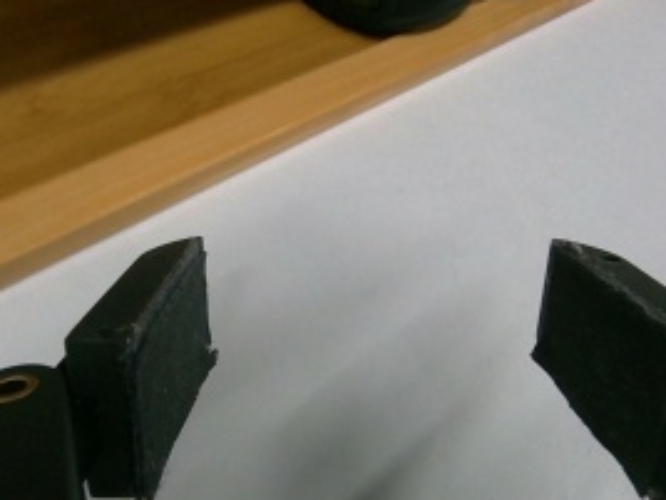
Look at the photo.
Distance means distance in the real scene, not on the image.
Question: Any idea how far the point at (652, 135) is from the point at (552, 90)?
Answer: 4.4 cm

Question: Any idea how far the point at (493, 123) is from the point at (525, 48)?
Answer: 6.2 cm

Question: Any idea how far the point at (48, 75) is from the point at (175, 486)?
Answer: 14.2 cm

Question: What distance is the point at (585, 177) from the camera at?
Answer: 20.0 cm

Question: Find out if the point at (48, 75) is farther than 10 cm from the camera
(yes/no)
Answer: yes

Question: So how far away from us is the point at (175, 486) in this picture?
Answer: 12.0 cm

